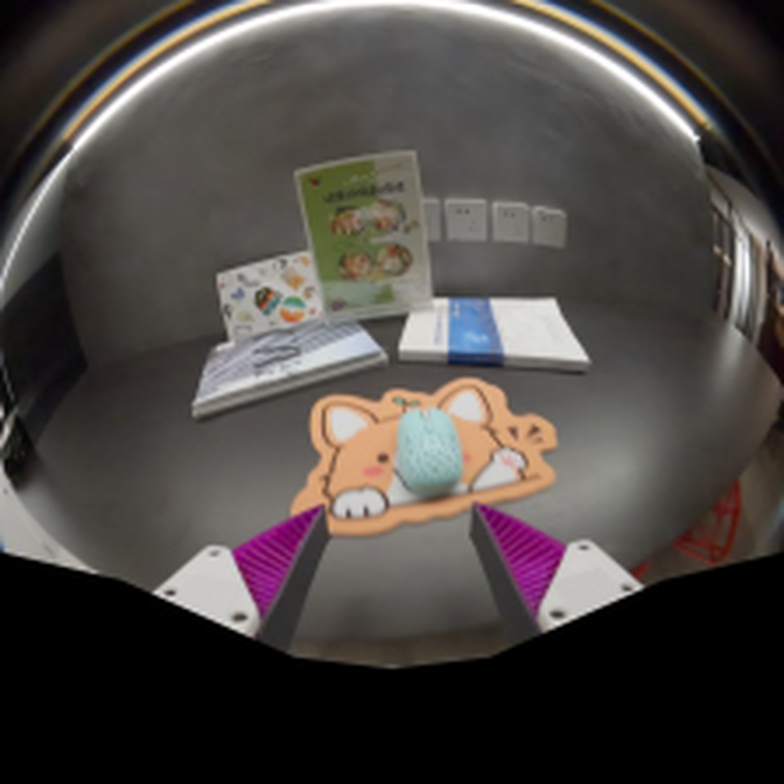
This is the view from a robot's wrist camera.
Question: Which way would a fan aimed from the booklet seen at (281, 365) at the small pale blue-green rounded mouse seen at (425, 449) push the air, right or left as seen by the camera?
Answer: right

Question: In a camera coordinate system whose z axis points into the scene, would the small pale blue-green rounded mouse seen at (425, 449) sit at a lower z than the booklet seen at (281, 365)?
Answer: yes

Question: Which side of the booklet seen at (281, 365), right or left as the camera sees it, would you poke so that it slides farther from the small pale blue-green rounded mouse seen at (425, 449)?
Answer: right

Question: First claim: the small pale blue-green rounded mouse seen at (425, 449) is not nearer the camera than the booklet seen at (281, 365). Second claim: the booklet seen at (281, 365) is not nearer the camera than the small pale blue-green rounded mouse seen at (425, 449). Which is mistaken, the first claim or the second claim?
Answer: the first claim

